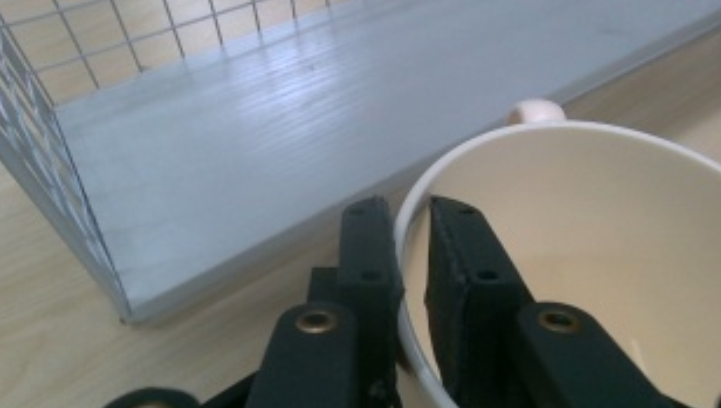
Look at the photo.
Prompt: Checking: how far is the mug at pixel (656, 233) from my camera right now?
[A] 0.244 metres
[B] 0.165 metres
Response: [B] 0.165 metres

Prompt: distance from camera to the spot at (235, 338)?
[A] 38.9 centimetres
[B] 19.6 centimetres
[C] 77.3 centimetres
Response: [B] 19.6 centimetres

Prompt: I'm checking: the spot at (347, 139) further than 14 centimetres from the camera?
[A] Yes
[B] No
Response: [A] Yes

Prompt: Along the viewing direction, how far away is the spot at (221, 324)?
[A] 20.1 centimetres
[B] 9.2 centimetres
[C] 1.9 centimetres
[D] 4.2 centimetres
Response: [A] 20.1 centimetres

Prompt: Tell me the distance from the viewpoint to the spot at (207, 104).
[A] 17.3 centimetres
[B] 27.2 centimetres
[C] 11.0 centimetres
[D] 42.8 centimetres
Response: [B] 27.2 centimetres

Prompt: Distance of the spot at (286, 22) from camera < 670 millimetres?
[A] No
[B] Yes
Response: [B] Yes

